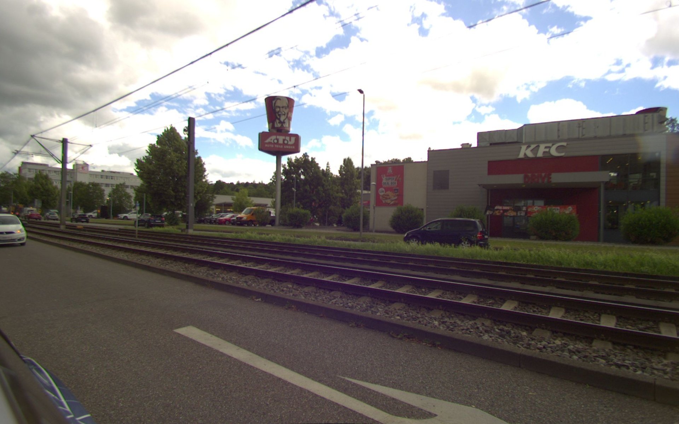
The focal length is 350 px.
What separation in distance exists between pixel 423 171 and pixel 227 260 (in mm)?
26055

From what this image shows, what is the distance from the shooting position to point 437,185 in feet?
109

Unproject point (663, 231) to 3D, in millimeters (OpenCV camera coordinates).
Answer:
(17914, 1116, 19169)

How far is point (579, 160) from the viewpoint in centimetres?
2767

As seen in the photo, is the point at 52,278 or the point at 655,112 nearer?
the point at 52,278

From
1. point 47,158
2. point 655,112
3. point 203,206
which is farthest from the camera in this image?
point 203,206

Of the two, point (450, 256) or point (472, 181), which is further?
point (472, 181)

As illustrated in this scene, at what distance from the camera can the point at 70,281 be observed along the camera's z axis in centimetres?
820

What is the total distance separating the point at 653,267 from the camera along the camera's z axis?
27.6 feet

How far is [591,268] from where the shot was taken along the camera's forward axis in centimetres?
906

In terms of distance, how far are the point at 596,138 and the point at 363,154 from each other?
1817 centimetres

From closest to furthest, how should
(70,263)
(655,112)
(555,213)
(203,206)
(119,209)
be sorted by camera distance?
1. (70,263)
2. (555,213)
3. (655,112)
4. (203,206)
5. (119,209)

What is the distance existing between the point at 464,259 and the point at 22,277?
12.1 meters

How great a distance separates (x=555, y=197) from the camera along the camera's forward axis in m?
28.4

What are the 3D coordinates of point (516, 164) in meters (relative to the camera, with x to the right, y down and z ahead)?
(15.47, -3.81, 29.89)

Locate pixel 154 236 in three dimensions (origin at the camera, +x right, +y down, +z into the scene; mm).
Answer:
(-11996, 1647, 23521)

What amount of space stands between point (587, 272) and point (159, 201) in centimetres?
4351

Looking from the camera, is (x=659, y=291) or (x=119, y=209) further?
(x=119, y=209)

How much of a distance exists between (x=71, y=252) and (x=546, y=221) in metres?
25.5

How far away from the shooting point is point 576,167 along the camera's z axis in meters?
27.7

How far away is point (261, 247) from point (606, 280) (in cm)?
1248

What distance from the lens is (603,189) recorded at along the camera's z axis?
26994 millimetres

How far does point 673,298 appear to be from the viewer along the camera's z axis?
248 inches
